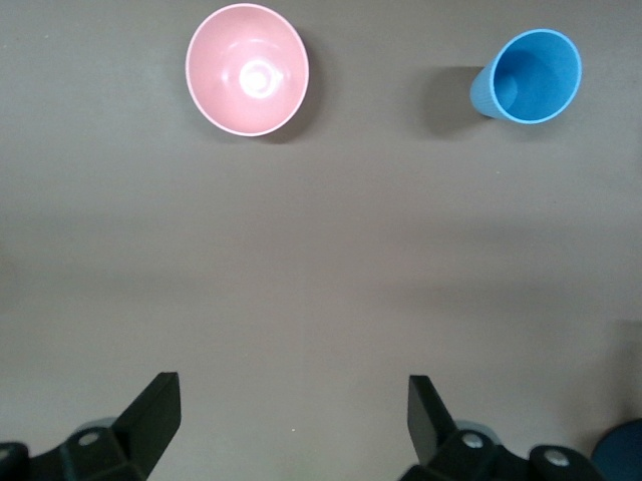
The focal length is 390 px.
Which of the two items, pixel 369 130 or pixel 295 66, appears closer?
pixel 295 66

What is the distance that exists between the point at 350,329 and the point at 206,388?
0.239 metres

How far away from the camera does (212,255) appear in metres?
0.532

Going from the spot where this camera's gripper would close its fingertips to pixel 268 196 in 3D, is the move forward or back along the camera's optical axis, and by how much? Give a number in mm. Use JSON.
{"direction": "forward", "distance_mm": 344}

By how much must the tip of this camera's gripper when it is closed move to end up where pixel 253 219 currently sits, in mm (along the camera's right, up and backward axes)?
(-83, 89, -353)

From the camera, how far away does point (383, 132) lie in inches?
18.92

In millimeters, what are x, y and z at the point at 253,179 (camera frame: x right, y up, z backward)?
(-91, 81, -504)

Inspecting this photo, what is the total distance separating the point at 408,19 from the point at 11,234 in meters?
0.602

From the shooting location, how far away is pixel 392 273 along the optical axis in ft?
1.712

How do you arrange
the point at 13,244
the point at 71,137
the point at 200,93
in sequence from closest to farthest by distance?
the point at 200,93
the point at 71,137
the point at 13,244

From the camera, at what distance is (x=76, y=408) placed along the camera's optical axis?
60.5cm

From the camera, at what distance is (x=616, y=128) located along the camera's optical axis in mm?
463

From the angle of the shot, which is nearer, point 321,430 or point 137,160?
point 137,160

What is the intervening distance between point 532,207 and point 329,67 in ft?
1.012

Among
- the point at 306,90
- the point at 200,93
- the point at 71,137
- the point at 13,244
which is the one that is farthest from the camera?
the point at 13,244

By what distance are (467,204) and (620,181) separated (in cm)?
18.7

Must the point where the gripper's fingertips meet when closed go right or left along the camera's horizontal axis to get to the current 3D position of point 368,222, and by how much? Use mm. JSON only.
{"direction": "right", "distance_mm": 70}

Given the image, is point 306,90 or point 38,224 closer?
point 306,90

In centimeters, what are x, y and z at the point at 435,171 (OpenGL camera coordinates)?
(14.1, 8.8, -48.8)

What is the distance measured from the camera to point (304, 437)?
0.592m

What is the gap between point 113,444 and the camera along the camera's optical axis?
10.5cm

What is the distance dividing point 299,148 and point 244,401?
1.249ft

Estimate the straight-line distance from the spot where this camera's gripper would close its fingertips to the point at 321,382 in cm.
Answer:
42.9

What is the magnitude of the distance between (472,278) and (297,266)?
0.773 ft

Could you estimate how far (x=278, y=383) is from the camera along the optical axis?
572 mm

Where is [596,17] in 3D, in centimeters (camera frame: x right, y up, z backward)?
(31.0, 25.5, -43.7)

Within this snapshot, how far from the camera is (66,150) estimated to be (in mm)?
510
